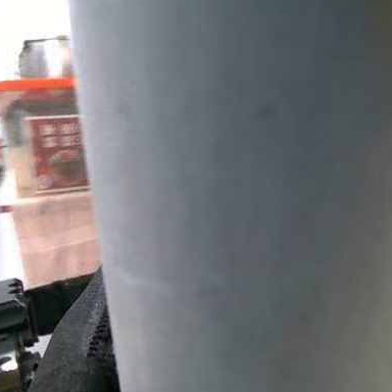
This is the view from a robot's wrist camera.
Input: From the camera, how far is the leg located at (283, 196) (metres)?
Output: 0.046 metres.
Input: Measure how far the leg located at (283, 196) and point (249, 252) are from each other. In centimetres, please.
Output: 0.8 centimetres.
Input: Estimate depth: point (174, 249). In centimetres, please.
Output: 5.3 centimetres.
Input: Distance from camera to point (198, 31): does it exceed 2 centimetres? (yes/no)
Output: Yes.
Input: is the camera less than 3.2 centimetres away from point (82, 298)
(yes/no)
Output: No.
